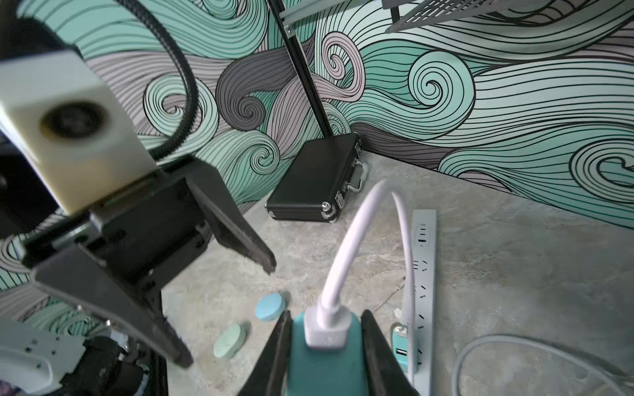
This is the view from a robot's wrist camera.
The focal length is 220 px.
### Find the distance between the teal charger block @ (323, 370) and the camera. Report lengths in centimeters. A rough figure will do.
Roughly 7 cm.

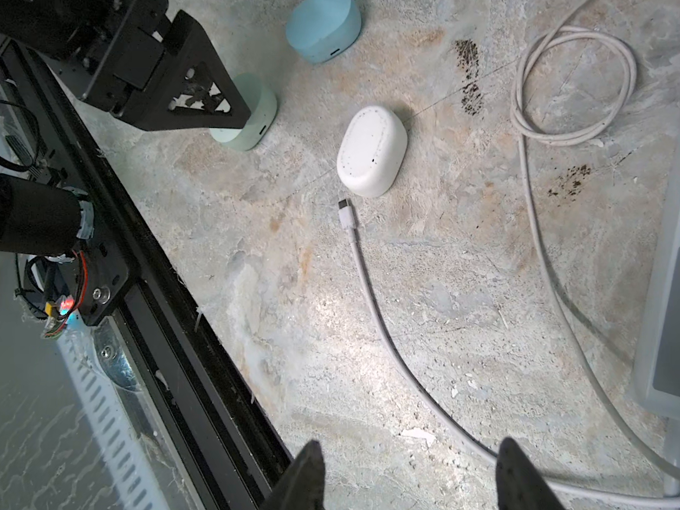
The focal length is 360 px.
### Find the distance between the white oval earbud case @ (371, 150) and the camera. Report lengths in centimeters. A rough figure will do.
Roughly 24 cm.

